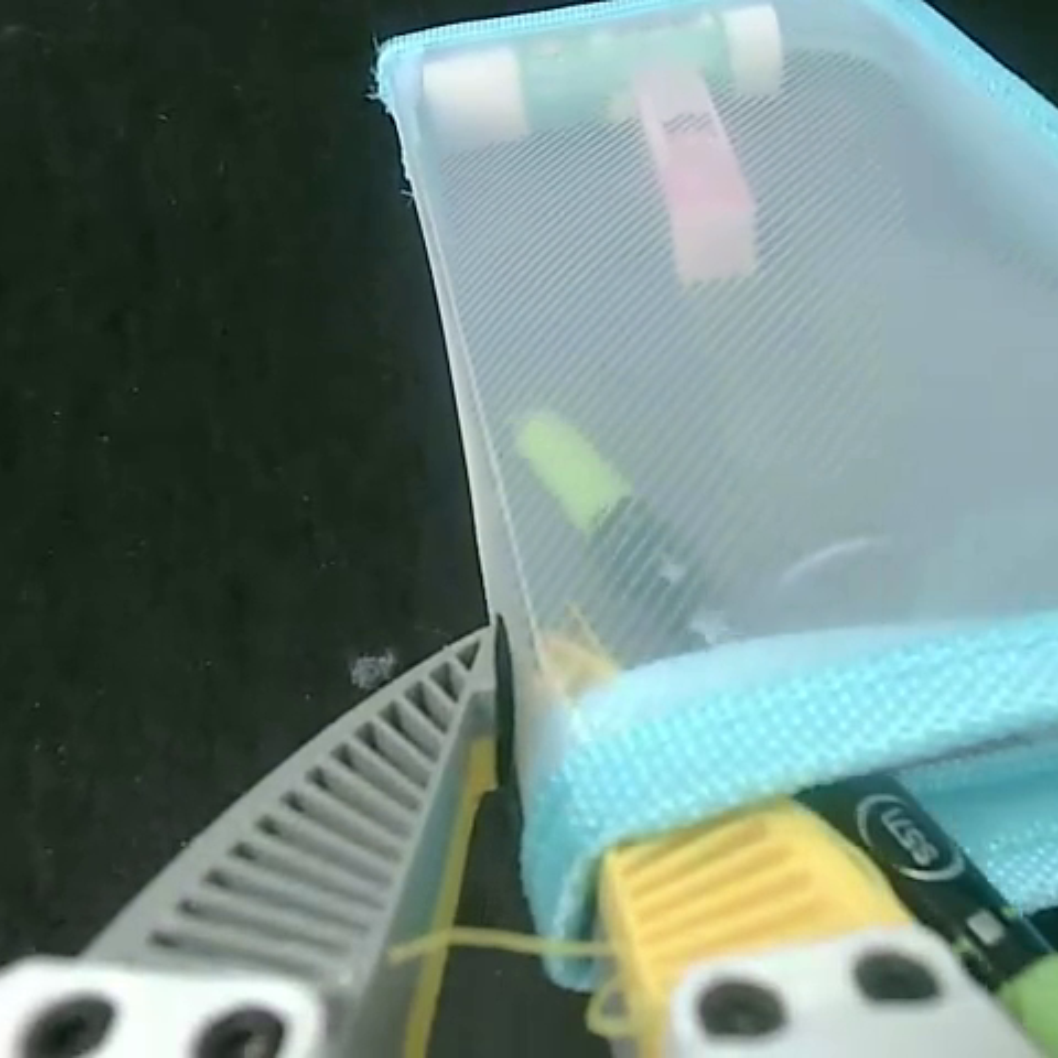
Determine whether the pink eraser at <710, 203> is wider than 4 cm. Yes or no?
No.
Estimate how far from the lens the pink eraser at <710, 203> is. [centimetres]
23.7
